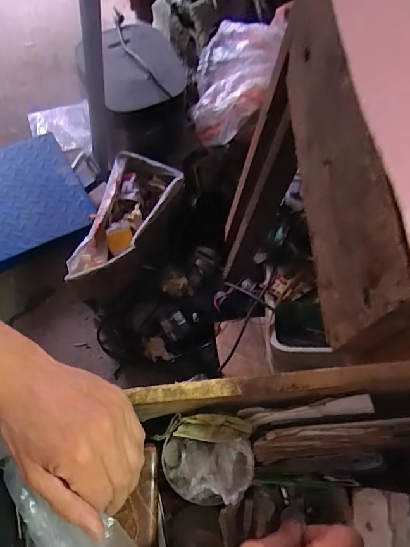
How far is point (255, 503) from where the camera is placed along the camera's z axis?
330 mm

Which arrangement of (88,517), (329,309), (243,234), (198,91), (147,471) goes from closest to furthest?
(88,517)
(147,471)
(329,309)
(243,234)
(198,91)

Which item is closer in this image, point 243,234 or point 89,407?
point 89,407

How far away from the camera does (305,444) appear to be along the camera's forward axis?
0.298 meters

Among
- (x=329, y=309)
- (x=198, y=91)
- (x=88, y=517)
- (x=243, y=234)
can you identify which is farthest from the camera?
(x=198, y=91)

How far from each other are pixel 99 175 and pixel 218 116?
35.6 centimetres

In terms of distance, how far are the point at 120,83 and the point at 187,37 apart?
26.6 cm

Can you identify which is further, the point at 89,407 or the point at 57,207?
the point at 57,207

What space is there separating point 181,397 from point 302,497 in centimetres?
16.2

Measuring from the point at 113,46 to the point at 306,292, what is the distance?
2.750 feet

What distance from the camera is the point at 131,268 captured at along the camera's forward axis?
1.024 meters

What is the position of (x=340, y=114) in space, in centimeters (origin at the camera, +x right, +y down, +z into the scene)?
(12.0, -13.7, 43.5)

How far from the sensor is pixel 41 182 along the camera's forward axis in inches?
42.66

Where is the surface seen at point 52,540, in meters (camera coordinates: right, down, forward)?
(-0.112, 0.196, 0.234)

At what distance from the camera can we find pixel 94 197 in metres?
1.203

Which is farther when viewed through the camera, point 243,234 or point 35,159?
point 35,159

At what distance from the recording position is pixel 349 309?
386 millimetres

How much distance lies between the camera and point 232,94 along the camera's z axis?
1.121 metres

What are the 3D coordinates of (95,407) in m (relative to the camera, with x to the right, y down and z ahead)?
(-0.077, 0.094, 0.248)

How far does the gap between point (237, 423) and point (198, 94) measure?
1.139 m

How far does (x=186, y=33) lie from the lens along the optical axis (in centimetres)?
126.6

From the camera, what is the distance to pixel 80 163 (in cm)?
124.5

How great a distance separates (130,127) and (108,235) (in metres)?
0.338
